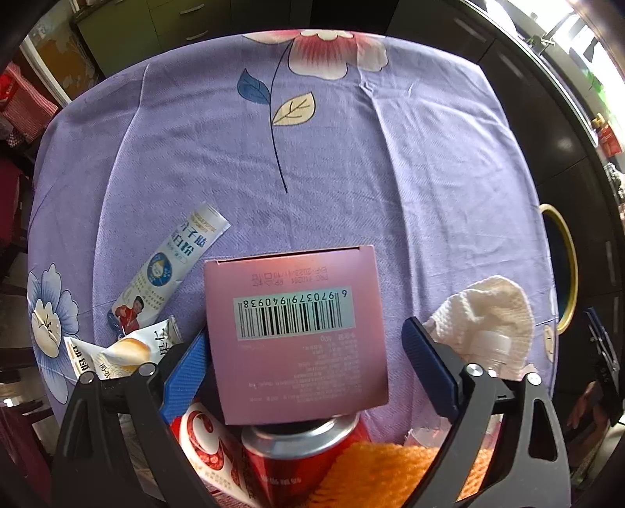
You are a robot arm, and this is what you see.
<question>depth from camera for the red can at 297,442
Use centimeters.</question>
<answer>~8.4 cm</answer>
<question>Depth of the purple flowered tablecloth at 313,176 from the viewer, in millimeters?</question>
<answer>~169 mm</answer>
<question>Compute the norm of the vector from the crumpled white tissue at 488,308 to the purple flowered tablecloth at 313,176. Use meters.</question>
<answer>~0.160 m</answer>
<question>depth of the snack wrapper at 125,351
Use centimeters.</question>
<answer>~10.0 cm</answer>
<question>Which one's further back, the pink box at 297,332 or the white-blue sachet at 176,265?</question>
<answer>the white-blue sachet</answer>
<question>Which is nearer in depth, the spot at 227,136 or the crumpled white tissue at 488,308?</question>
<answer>the crumpled white tissue at 488,308</answer>
